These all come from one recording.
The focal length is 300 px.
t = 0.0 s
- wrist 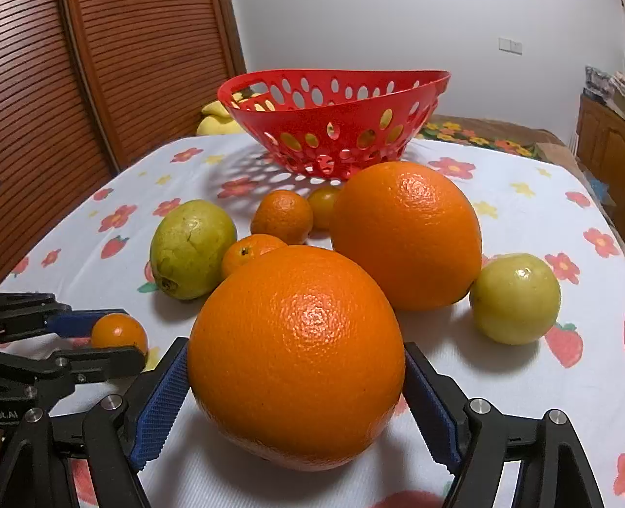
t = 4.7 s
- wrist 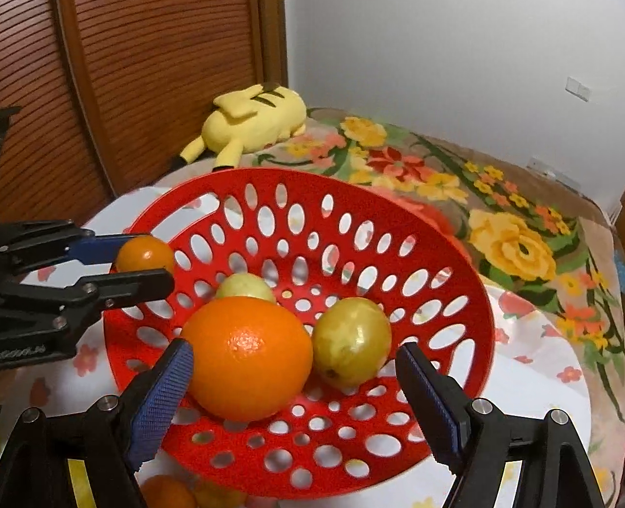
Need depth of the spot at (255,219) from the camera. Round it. Around 26 centimeters.
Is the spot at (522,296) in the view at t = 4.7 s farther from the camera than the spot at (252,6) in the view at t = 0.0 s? No.
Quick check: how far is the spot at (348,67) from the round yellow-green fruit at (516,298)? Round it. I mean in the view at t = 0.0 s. Around 213 centimeters.
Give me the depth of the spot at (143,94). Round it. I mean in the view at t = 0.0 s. Around 76 centimeters.
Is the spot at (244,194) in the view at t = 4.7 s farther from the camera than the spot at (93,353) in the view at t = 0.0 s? Yes.
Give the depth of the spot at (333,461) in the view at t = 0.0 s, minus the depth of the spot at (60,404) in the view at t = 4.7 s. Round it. -10 centimeters.
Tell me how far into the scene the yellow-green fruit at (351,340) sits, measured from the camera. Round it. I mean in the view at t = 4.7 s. Around 18 centimeters.
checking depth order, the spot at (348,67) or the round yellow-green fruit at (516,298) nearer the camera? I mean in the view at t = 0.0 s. The round yellow-green fruit at (516,298).
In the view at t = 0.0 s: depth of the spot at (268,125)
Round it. Around 22 centimeters.
